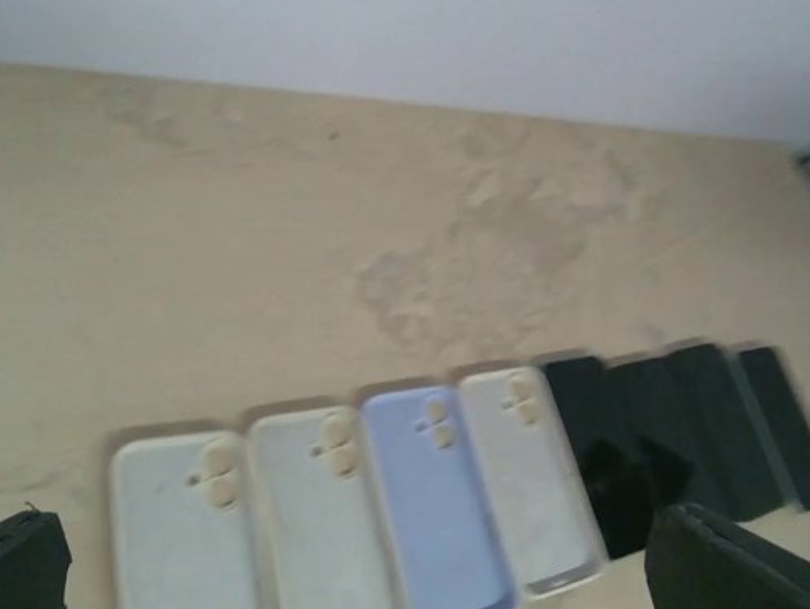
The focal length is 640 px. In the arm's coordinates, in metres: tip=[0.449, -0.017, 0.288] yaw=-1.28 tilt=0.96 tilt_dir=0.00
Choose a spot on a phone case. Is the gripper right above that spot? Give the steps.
Phone case: at (184, 536)
Where the gripper would land: (158, 604)
Error right in the picture ≈ 0.010 m
Error up in the picture ≈ 0.034 m
Picture right, in the arm's axes = (cos(yaw), sin(yaw)) = (cos(-1.28), sin(-1.28)) = (0.287, -0.958)
Picture up, in the arm's axes = (-sin(yaw), cos(yaw)) = (0.958, 0.287)
Move = error right × picture right + error up × picture up = 0.010 × (0.287, -0.958) + 0.034 × (0.958, 0.287) = (0.035, 0.000) m
Goal = tip + move = (0.449, -0.017) + (0.035, 0.000) = (0.484, -0.017) m
Length of the move = √(0.035² + 0.000²) = 0.035 m
Lined up (within 0.02 m)? 0.035 ≥ 0.02, so no
